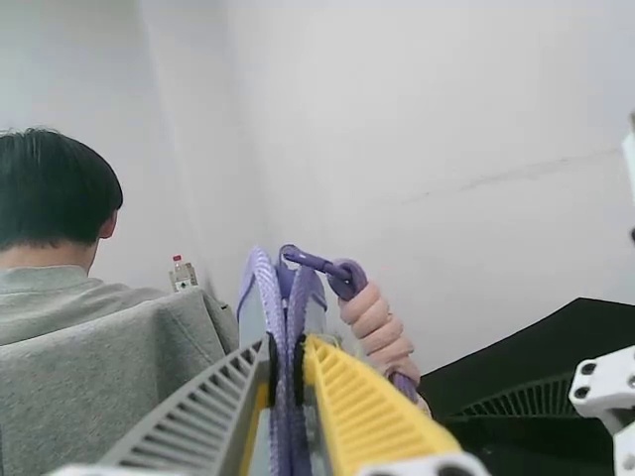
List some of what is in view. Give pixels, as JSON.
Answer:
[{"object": "pale wall", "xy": [446, 119]}]

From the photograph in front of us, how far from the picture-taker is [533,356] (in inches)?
20.03
